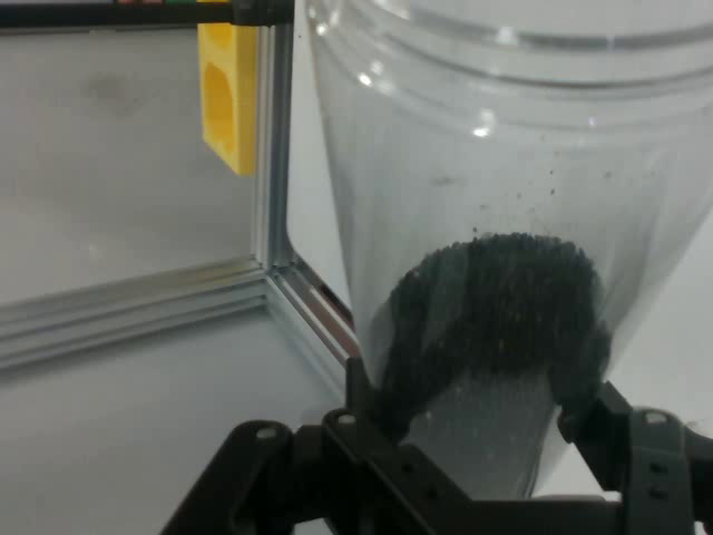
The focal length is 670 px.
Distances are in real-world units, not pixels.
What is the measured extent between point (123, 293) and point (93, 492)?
0.290 m

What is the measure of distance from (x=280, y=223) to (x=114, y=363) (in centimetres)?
29.4

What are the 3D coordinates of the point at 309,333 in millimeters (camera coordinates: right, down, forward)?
(-64, 91, 909)

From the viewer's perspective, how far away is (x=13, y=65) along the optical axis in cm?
164.6

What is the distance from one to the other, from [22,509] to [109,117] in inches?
40.03

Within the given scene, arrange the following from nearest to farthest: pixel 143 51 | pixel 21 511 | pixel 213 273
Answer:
pixel 21 511 < pixel 213 273 < pixel 143 51

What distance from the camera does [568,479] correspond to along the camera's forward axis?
1.560ft

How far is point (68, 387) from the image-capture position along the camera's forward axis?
2.738ft

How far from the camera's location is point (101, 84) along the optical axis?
163.2cm

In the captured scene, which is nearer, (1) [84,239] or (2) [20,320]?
(2) [20,320]

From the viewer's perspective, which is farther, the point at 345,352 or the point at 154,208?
the point at 154,208

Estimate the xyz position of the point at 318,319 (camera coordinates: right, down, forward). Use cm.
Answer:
(-5.3, 7.2, 92.4)

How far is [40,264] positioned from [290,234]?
47.2 cm

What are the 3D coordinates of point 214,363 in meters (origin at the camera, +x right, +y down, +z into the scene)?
(-0.190, 0.130, 0.903)

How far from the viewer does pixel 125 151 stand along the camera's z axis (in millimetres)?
1385

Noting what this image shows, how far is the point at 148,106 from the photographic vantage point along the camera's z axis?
1570 mm

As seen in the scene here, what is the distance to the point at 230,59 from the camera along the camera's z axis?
0.880 meters

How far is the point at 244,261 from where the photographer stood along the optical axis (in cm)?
102.3

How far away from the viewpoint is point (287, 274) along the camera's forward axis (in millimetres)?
1006

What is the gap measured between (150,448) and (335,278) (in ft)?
0.946

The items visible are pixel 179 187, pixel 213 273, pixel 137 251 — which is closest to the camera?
pixel 213 273

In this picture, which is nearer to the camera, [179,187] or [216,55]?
[216,55]

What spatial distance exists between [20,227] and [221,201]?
1.116 feet
